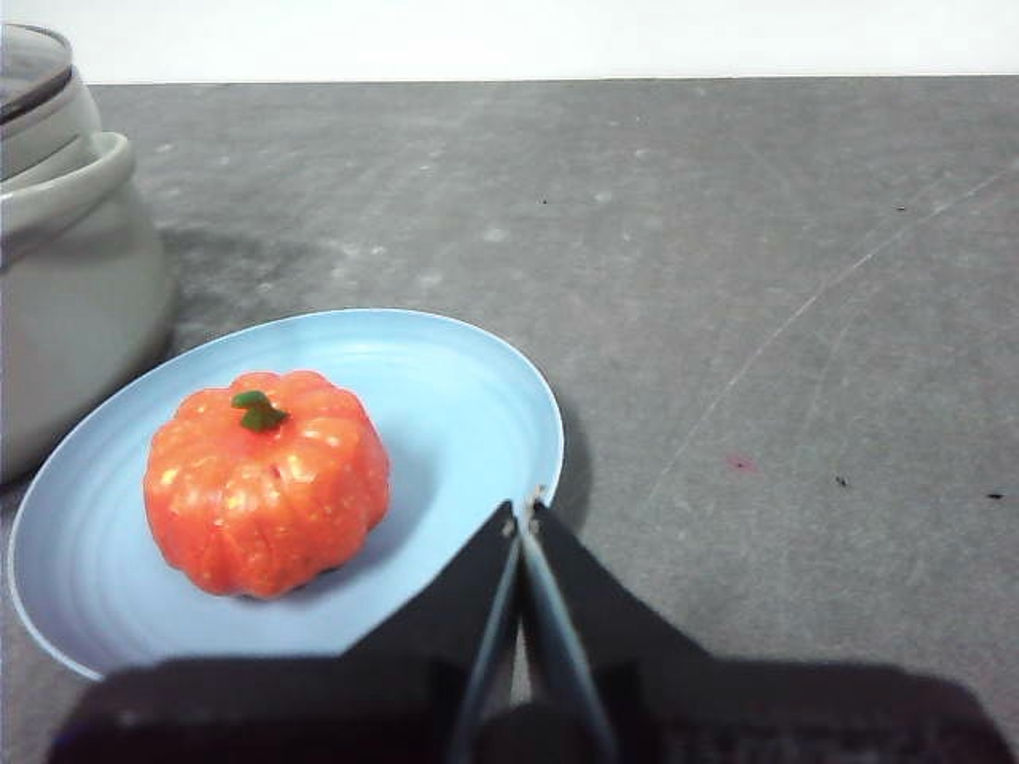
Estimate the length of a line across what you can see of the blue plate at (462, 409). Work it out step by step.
Actual span ≈ 19.6 cm
Edges: (52, 653), (486, 333)
Apparent span = sqrt((486 - 52)^2 + (653 - 333)^2) = 539 px
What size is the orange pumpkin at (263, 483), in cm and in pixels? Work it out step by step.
Actual span ≈ 7.4 cm
Edges: (216, 389), (311, 578)
Apparent span = sqrt((311 - 216)^2 + (578 - 389)^2) = 212 px
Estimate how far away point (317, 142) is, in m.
0.617
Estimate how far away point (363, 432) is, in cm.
24.4
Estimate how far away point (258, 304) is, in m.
0.411
